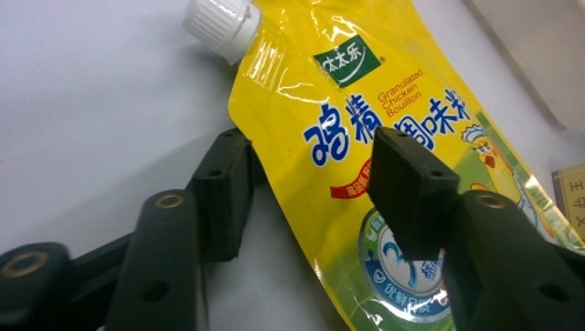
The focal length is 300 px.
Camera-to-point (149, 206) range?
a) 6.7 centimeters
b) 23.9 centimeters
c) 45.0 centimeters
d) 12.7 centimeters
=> a
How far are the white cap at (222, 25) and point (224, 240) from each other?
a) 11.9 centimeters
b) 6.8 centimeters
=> b
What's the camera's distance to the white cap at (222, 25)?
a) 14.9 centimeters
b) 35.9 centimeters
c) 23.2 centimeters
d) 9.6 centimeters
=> d
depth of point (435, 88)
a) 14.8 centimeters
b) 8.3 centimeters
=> a
